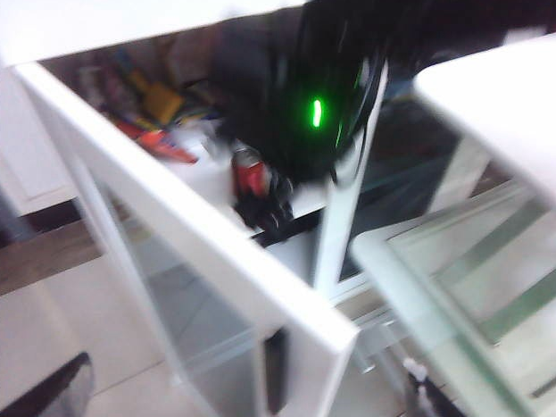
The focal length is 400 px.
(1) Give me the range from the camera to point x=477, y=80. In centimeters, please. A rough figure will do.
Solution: 57 centimeters
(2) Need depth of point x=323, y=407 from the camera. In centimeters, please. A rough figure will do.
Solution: 27 centimeters
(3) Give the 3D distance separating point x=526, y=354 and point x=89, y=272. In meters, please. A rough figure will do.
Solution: 1.18 meters
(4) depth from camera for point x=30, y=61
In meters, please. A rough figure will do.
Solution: 0.38 meters
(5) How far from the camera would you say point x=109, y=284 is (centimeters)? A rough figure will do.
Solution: 126 centimeters
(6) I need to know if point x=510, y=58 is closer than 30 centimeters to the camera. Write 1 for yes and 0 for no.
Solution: 0
